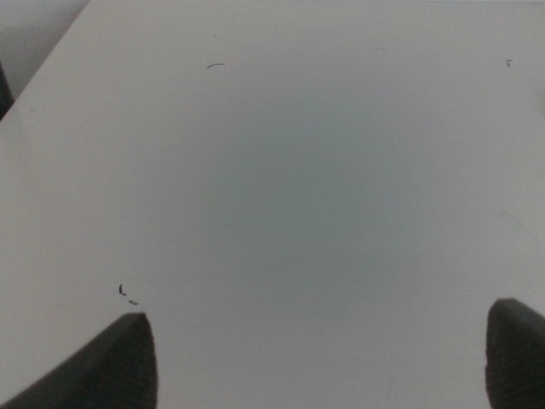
Where along the depth axis is point (110, 235), counting from the camera? Reply in plain English.

The depth is 31.5 cm.

Which has the larger distance to the camera, point (157, 197) or point (88, 17)? Reply in plain English.

Point (88, 17).

Say the depth of point (389, 304). Reply in plain English.

Point (389, 304) sits about 26.9 cm away.

which one closer to camera, point (1, 306) or point (541, 182)? Reply in plain English.

Point (1, 306) sits closer.

Report the depth value at point (357, 243). Reply in plain English.

Its depth is about 30.3 cm.

I need the actual distance from point (88, 17) to point (110, 235), not the on-screen one. Reply in plain English.

It's about 33.4 cm.

Measure how far point (157, 197) and point (357, 243) are from each other. Reply in plain English.

Straight line: 12.6 cm.

